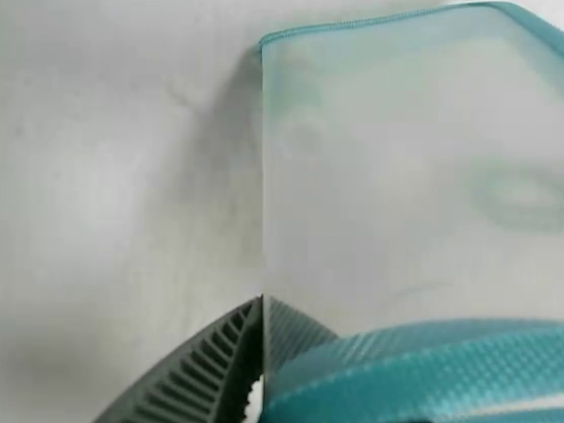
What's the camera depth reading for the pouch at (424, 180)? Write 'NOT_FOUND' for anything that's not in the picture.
7.8 inches
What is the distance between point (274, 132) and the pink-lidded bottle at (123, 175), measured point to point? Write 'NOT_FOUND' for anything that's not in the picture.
NOT_FOUND
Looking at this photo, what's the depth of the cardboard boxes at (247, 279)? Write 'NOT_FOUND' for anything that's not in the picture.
NOT_FOUND
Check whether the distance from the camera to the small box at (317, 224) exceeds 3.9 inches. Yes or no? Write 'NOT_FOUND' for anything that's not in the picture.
NOT_FOUND
